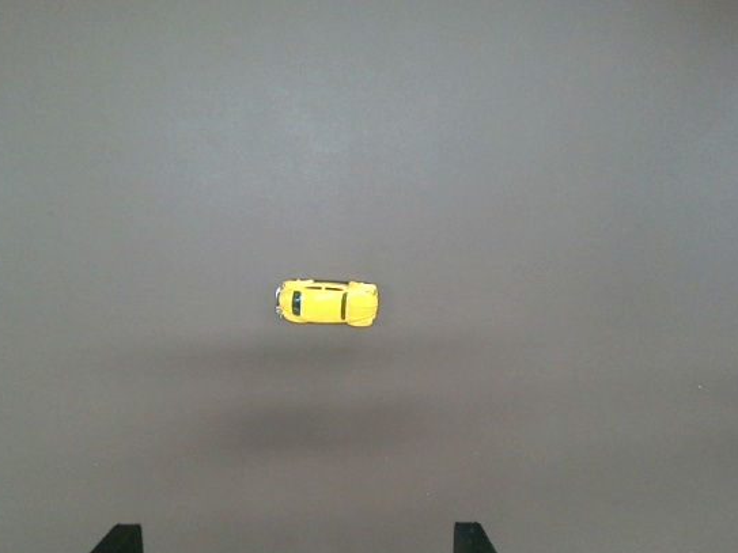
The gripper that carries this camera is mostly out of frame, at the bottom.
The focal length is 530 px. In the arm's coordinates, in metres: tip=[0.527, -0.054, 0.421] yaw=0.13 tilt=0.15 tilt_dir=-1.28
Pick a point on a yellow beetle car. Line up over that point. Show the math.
Yellow beetle car: pixel (303, 299)
Going straight down, the gripper lands at: (313, 303)
Error right in the picture ≈ -0.011 m
Error up in the picture ≈ 0.004 m
Picture right, in the arm's axes = (cos(yaw), sin(yaw)) = (cos(0.13), sin(0.13)) = (0.992, 0.130)
Picture up, in the arm's axes = (-sin(yaw), cos(yaw)) = (-0.130, 0.992)
Move = error right * picture right + error up * picture up = -0.011 * (0.992, 0.130) + 0.004 * (-0.130, 0.992) = (-0.011, 0.003) m
New position = tip + move = (0.527, -0.054) + (-0.011, 0.003) = (0.516, -0.051) m
Length of the move = sqrt((-0.011)^2 + 0.003^2) = 0.011 m
Lined up already (within 0.02 m)? 0.011 < 0.02, so yes
